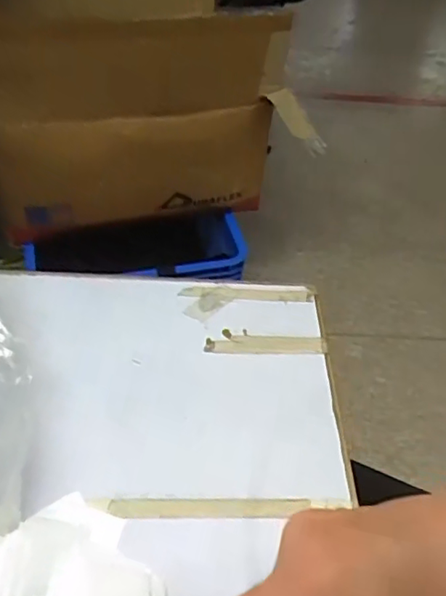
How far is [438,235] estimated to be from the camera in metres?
1.692

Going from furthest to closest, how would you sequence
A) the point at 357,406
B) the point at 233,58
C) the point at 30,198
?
the point at 357,406 → the point at 30,198 → the point at 233,58

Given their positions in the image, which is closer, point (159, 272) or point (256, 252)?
point (159, 272)

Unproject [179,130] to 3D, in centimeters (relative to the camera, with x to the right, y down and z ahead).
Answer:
(-7.4, -28.3, 96.9)

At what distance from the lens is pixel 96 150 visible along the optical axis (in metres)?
0.990

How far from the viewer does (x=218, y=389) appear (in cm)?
35.3

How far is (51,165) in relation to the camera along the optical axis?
100.9cm

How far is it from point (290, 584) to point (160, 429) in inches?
6.43

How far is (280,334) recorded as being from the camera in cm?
37.5

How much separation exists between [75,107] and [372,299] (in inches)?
33.59

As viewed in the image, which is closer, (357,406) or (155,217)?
(155,217)

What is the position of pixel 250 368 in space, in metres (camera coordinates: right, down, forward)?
(0.017, 0.043, 0.358)

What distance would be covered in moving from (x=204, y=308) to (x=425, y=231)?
1.461 m

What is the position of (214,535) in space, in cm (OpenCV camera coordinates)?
(-0.4, 11.5, 28.4)

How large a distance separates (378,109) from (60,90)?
61.24 inches

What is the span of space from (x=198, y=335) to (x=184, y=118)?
666 mm

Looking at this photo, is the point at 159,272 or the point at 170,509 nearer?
the point at 170,509

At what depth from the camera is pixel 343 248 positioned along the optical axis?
1.547 meters

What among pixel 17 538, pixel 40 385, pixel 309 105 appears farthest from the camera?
pixel 309 105

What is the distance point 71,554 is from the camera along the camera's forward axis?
25.9cm

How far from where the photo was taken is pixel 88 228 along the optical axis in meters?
1.116

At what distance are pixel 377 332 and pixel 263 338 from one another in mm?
1061

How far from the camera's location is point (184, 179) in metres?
1.070
